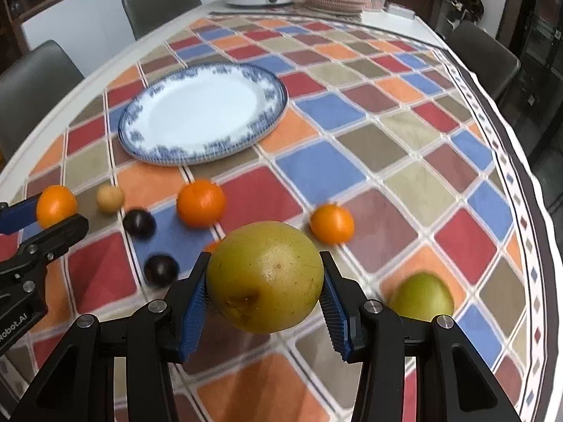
How far is the green pear at pixel <421, 297> from me, looking through this camera? In cm, please.
I'd estimate 12.4 centimeters.

Which of these two is further from the camera: the small brown fruit at pixel <110, 198>, the yellow-green pear at pixel <265, 276>?
It's the small brown fruit.

Would a 6 centimeters slot accommodate the yellow-green pear at pixel <265, 276> widthwise?
yes

